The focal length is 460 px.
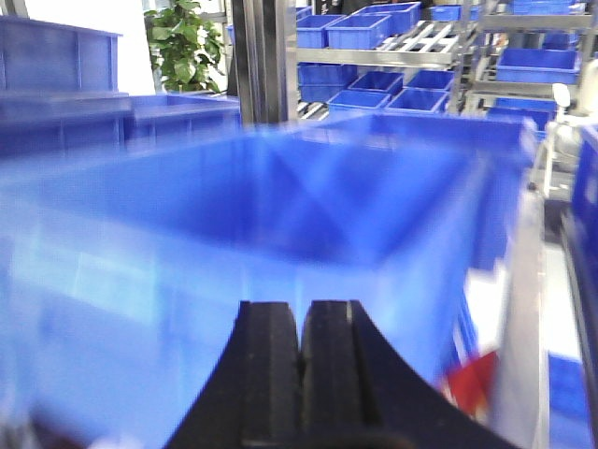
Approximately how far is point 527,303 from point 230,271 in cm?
38.7

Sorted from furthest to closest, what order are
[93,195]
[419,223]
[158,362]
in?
[419,223] → [93,195] → [158,362]

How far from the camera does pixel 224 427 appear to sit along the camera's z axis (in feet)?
0.24

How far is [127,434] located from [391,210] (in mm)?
403

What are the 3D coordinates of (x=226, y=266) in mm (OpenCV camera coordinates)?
(-32, 25, 213)

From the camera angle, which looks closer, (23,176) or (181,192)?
(23,176)

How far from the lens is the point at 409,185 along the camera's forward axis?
571 mm

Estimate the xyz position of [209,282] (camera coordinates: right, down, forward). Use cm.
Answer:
(-4.1, 3.3, 21.5)

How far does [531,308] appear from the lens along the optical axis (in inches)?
18.63

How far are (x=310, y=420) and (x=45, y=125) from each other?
65.8cm

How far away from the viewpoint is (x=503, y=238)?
1.913ft

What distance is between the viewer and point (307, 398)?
85 millimetres

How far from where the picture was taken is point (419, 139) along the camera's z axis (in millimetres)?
999

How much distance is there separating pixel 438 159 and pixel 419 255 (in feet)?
1.04

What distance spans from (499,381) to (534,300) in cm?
15.8

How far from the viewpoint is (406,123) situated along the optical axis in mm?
1019

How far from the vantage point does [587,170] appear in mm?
737

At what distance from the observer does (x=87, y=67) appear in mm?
1202

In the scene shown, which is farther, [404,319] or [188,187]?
[188,187]

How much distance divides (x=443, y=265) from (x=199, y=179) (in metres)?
0.31

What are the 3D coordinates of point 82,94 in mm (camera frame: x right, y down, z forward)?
(-547, -299, 1188)

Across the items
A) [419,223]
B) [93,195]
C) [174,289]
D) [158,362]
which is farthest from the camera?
[419,223]

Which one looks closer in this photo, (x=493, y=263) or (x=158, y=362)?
(x=158, y=362)
